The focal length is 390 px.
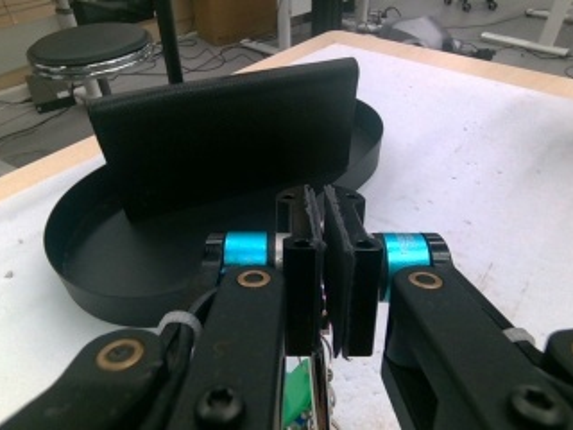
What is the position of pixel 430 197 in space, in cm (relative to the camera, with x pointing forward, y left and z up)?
(31.2, -11.6, 1.4)

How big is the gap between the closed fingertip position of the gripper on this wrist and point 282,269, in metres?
0.032

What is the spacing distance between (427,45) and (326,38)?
134.3 cm

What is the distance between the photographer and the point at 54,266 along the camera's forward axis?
0.236m

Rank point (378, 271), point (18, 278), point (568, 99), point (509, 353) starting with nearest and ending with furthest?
point (509, 353) < point (378, 271) < point (18, 278) < point (568, 99)

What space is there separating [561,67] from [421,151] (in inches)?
90.85

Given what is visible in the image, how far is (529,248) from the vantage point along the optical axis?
0.882 feet

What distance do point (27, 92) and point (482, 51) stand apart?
227.0 centimetres

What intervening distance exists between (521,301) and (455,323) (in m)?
0.213

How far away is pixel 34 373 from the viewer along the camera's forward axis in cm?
21.0

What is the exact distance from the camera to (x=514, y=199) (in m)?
0.308

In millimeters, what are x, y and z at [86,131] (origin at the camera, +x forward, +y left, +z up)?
(1720, 891, 372)

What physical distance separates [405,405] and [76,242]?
0.904 ft

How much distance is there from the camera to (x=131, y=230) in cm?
29.2

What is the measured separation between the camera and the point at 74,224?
0.286 metres

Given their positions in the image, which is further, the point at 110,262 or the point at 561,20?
the point at 561,20

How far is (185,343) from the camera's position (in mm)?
63

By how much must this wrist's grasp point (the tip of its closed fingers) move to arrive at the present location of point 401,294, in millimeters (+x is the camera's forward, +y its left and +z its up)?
(-43, -12, -7)

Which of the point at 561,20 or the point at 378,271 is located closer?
the point at 378,271

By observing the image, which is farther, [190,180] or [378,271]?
[190,180]

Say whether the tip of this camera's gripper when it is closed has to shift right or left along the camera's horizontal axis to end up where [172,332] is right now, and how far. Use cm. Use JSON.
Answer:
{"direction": "left", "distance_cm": 2.8}

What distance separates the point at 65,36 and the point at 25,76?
129.3 cm

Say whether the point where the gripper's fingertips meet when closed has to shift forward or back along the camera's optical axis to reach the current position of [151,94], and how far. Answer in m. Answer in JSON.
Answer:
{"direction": "forward", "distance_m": 0.133}

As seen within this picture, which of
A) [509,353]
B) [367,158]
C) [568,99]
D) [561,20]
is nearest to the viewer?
[509,353]

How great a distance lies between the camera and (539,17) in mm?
2704

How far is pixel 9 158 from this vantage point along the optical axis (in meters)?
1.567

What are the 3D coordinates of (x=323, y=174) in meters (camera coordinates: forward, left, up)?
(0.340, -0.032, 0.035)
